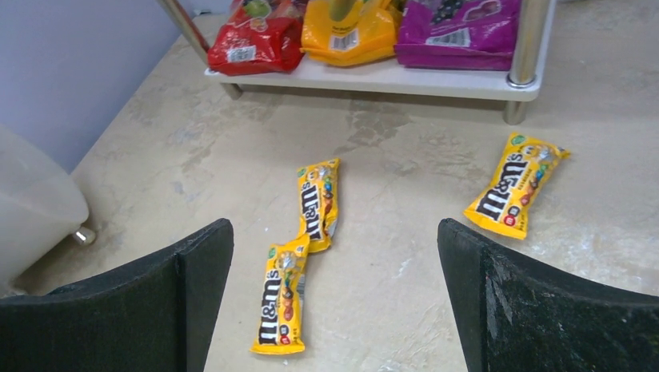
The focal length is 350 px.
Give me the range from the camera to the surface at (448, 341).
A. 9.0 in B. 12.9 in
B
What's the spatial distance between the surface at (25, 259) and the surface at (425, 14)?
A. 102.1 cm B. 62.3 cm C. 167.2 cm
B
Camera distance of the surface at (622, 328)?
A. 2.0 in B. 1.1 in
A
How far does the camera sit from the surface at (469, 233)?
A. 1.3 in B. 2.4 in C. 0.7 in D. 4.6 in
D
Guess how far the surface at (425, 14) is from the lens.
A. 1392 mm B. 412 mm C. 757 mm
B
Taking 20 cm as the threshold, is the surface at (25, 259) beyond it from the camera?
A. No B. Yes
B
